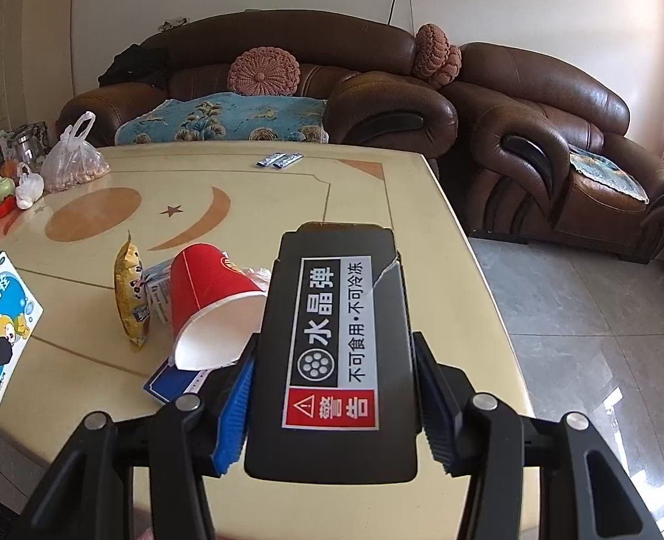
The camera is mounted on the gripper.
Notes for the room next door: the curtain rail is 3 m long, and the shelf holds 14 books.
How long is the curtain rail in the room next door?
The curtain rail is 3 m long.

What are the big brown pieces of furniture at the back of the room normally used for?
They are used for sitting and relaxing on.

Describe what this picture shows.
A gripper holds a dark box with Chinese writing over a cream table with a tipped cup and packets on it, with brown leather seating behind.

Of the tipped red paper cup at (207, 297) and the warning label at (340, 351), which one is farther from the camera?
The tipped red paper cup

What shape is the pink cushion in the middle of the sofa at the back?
Round, like a disc

